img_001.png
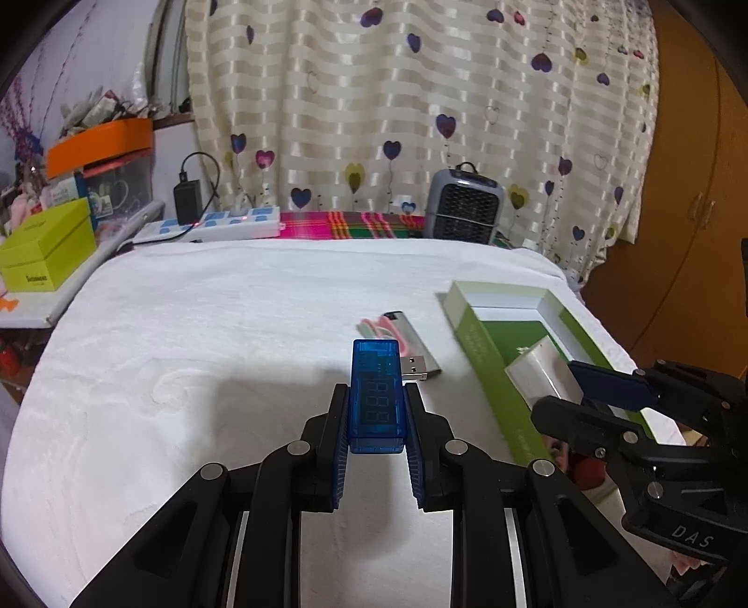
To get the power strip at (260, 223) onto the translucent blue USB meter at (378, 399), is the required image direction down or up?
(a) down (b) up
(a) down
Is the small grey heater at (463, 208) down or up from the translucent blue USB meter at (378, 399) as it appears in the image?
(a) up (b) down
(a) up
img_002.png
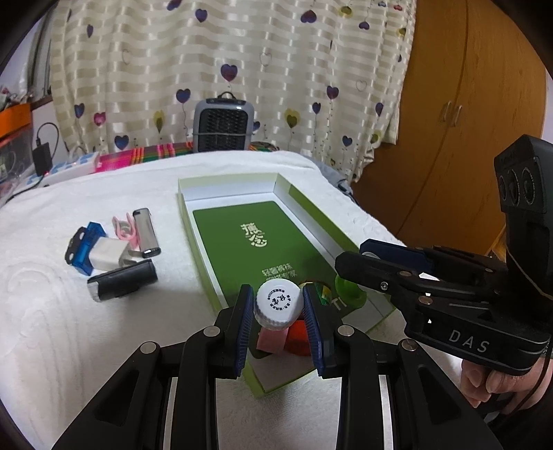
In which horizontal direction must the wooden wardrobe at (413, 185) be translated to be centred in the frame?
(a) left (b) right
(a) left
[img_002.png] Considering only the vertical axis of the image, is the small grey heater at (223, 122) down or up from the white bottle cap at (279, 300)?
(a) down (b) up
(b) up
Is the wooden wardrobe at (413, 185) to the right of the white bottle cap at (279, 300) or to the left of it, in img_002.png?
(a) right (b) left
(a) right
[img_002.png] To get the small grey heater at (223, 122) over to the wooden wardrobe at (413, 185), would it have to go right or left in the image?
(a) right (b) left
(a) right
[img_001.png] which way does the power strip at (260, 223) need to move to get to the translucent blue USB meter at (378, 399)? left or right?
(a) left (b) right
(b) right
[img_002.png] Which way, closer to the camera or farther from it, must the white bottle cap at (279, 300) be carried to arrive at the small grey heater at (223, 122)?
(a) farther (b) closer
(a) farther
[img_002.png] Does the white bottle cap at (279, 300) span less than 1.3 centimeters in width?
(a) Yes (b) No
(b) No
